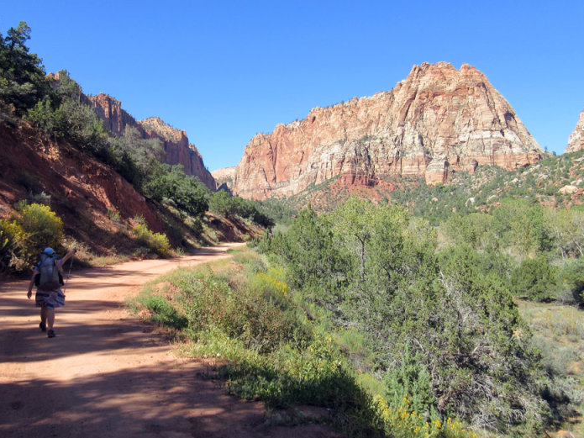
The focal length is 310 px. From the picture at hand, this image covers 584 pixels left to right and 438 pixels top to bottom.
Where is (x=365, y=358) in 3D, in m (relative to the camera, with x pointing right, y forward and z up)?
(2.28, 9.63, -4.33)

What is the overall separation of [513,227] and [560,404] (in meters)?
29.7

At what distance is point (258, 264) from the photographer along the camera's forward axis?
1555cm

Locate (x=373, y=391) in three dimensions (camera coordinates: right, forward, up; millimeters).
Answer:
(1685, 6476, -3589)

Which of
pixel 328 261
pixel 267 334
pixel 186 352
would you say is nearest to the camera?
pixel 186 352

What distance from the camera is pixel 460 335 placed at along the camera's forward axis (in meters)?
9.23

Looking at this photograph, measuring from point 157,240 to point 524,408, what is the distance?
55.5 feet

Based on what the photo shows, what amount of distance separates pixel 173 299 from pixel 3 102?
1603cm

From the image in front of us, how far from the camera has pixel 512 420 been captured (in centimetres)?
928

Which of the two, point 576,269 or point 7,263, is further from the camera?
point 576,269

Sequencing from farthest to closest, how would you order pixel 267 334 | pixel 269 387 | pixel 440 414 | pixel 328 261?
pixel 328 261
pixel 440 414
pixel 267 334
pixel 269 387

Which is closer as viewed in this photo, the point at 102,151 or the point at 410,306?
the point at 410,306

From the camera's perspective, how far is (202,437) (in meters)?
2.85

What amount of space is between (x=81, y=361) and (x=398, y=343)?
7796mm

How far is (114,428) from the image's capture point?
9.22 feet

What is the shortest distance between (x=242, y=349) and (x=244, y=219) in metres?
59.4

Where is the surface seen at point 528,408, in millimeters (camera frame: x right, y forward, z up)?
(6692, 8975, -5381)

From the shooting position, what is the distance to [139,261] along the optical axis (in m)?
14.2

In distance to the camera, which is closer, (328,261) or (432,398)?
(432,398)

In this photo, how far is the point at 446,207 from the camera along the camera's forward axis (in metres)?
78.1

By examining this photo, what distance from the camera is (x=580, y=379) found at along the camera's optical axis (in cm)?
1386

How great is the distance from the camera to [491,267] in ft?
91.8

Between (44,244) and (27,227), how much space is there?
72 centimetres
